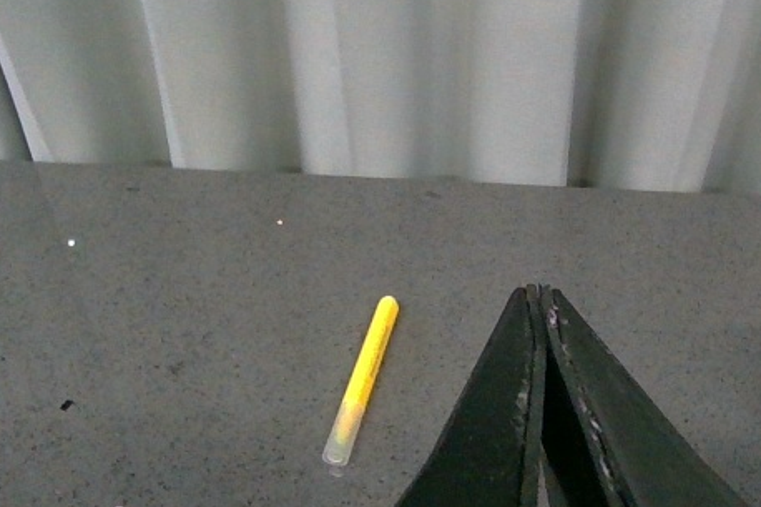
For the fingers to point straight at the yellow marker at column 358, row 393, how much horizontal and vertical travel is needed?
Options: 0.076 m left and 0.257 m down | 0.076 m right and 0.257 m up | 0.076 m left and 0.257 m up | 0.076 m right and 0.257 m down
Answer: 0.076 m left and 0.257 m down
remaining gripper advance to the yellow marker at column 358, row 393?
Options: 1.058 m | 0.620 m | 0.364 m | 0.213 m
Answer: 0.213 m
